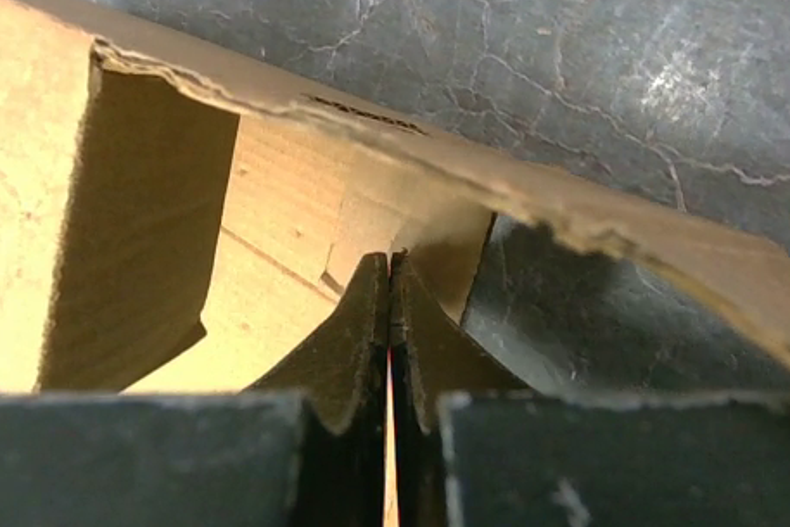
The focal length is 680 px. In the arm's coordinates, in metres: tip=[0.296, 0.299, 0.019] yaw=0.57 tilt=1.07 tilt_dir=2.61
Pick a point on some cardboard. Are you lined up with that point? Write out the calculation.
Cardboard: pixel (61, 149)
Spot straight below the gripper: (387, 272)
Error right in the image: about 0.015 m (measured in the arm's xy plane; from this camera angle, the point appears left of the landing spot)
Error up in the image: about 0.022 m
Image right, in the arm's axes = (cos(yaw), sin(yaw)) = (cos(0.57), sin(0.57)) = (0.842, 0.540)
Image up, in the arm's axes = (-sin(yaw), cos(yaw)) = (-0.540, 0.842)
Move = error right * image right + error up * image up = 0.015 * (0.842, 0.540) + 0.022 * (-0.540, 0.842) = (0.001, 0.027) m
New position = tip + move = (0.296, 0.299) + (0.001, 0.027) = (0.297, 0.326) m
Distance to move = sqrt(0.001^2 + 0.027^2) = 0.027 m
Lined up (within 0.02 m)? 0.027 >= 0.02, so no
